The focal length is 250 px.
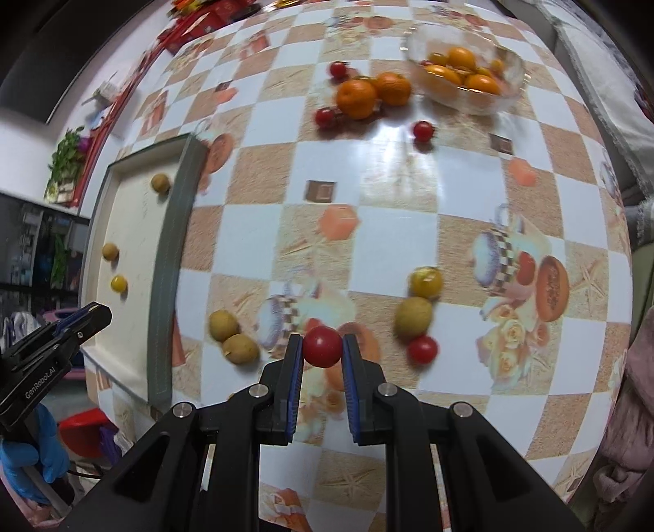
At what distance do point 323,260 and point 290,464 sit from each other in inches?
7.17

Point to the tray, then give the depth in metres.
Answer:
(163,262), 0.207 metres

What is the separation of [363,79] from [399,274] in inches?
7.26

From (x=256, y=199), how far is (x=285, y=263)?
68 mm

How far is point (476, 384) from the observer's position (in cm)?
15.0

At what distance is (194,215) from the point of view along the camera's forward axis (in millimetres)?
233

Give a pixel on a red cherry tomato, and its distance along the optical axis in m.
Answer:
[322, 346], 0.111 m

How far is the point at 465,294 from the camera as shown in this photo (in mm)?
161

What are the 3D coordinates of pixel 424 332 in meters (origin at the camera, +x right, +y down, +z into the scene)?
(0.067, 0.035, 0.152)

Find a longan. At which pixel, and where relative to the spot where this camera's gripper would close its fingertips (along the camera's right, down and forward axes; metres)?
(413,316), offset (0.057, -0.013, 0.021)

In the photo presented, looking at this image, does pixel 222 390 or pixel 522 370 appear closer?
pixel 522 370

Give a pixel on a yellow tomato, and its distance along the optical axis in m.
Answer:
(426,282), 0.153 m

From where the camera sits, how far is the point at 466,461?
4.1cm

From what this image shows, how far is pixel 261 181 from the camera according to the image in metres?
0.214

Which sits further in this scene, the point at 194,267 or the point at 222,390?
the point at 194,267

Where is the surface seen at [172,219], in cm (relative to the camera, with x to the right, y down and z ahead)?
(-14.5, -5.9, 21.0)

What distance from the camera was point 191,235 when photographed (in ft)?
0.756

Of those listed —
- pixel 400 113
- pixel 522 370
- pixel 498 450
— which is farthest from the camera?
pixel 400 113

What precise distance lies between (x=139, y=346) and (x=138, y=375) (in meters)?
0.039

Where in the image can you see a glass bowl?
[507, 88]

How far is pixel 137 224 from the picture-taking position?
0.832 ft

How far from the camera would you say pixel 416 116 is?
18.3 cm
